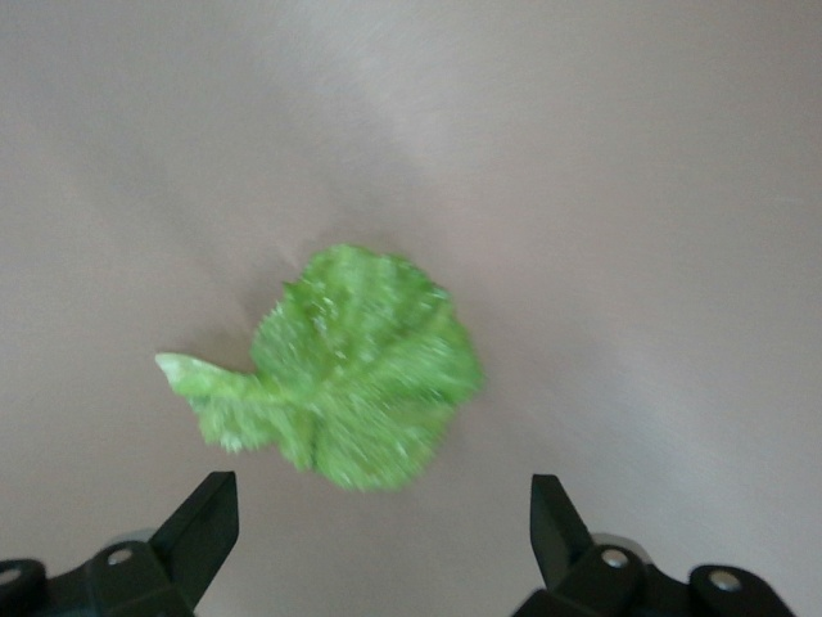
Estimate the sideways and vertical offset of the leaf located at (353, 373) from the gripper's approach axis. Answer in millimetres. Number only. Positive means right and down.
[-22, -23]
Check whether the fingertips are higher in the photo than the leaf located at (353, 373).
no
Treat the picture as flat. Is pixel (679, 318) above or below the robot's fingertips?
above
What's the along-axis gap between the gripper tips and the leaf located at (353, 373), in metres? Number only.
0.099
